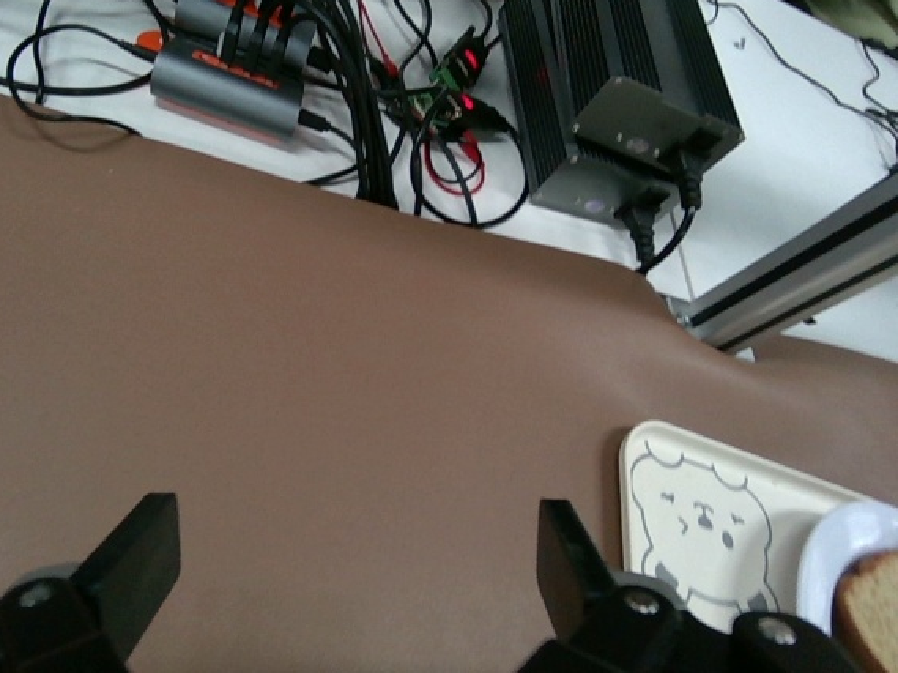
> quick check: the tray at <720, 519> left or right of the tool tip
Right!
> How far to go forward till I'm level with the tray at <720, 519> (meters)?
About 0.224 meters.
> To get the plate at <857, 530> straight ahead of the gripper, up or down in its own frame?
For pointing at the plate at <857, 530>, the required vertical shift in the gripper frame is down.
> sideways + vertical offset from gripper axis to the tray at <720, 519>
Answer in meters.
The sideways and vertical offset from the gripper's axis to the tray at <720, 519> is 0.220 meters to the right and 0.100 meters down.
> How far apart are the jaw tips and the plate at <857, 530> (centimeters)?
The gap is 38.8 centimeters.
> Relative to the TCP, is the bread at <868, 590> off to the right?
Yes.
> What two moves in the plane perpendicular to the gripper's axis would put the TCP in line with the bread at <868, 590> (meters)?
It's 0.290 meters to the right and 0.126 meters down in the gripper's frame.
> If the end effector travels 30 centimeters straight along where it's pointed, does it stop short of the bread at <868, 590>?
No.
